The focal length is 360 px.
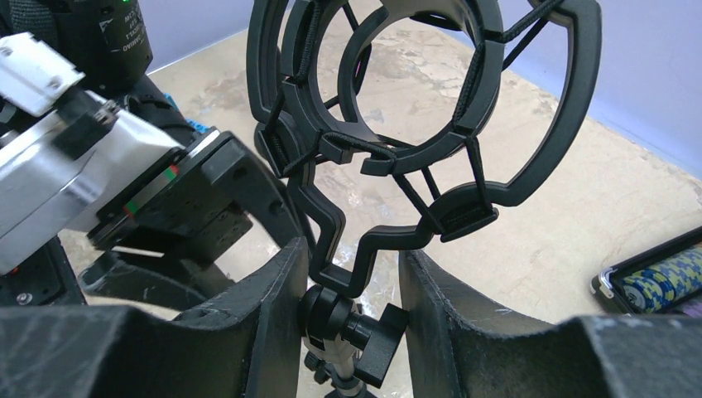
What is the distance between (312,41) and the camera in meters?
0.10

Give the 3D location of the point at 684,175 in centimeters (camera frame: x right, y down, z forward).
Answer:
(45.0, -3.9, 49.0)

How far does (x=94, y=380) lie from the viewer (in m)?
0.03

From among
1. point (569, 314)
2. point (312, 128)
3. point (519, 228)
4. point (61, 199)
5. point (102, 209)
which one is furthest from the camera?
point (519, 228)

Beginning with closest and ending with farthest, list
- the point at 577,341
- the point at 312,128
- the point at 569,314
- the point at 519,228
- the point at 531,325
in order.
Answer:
the point at 577,341 → the point at 531,325 → the point at 312,128 → the point at 569,314 → the point at 519,228

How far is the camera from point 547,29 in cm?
57.0

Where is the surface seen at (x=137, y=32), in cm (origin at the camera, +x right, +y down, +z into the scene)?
(-11.3, -8.8, 18.2)

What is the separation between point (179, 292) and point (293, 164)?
0.13m

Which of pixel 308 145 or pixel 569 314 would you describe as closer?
pixel 308 145

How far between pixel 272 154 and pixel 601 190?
514 mm

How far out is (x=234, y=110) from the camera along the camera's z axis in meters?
0.58

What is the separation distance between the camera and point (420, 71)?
622mm

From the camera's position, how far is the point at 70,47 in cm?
16.5

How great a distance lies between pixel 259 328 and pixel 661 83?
2.083 feet

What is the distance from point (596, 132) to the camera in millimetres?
537

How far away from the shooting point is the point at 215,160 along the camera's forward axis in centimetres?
16.8

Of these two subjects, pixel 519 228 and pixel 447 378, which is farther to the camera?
pixel 519 228

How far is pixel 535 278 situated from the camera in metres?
0.42

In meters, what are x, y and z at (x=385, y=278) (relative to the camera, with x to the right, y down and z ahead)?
(0.032, 0.087, 0.422)

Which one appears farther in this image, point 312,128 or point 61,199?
point 61,199

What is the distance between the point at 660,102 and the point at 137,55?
2.073 feet

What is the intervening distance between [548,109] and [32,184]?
2.046ft

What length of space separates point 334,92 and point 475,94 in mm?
541
